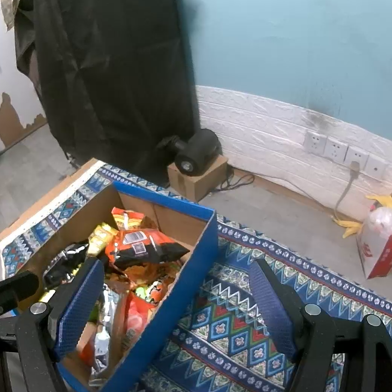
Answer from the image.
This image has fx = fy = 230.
Input: How far from the camera would you say the spot at pixel 209,357 is?
[A] 10.6 inches [B] 16.3 inches [C] 6.9 inches
Output: A
Input: How much extra depth does the spot at pixel 253,217 have over the spot at pixel 225,23?
[A] 5.4 inches [B] 10.4 inches
Output: B
Input: Calculate the distance from the spot at pixel 362,260 to the spot at pixel 225,23.
[A] 39.3 inches [B] 21.5 inches
Output: A
Input: What's the depth of the spot at pixel 133,261 in this frame?
[A] 10.7 inches [B] 5.6 inches
Output: A
Input: Work out how far the spot at pixel 312,52 is from the camera's viewpoint.
[A] 12.2 inches [B] 22.6 inches
Output: B
Input: Quick one: depth of the spot at pixel 362,260?
[A] 26.9 inches [B] 9.8 inches [C] 5.9 inches [D] 16.2 inches
Output: A
Input: How far from the camera would you say the spot at pixel 343,306 is?
[A] 11.8 inches [B] 4.5 inches [C] 7.3 inches [D] 2.8 inches
Output: A
